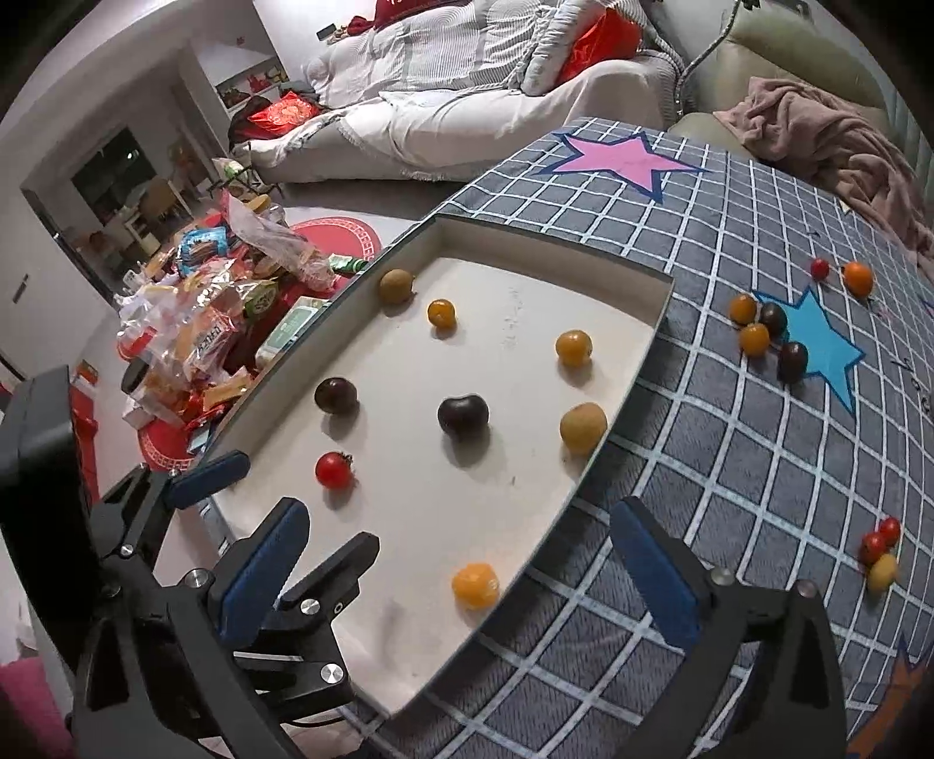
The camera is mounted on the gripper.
The width across the tan round fruit seen at x=585, y=422 works out to 0.026 meters.
The camera depth at the red tomato seen at x=332, y=470 is 0.193 meters.
Between the tan round fruit seen at x=585, y=422 and the orange fruit seen at x=474, y=586, the more distant from the lens is the tan round fruit.
Straight-line distance, the red tomato seen at x=332, y=470 to the tan round fruit seen at x=585, y=422: 0.139 meters.
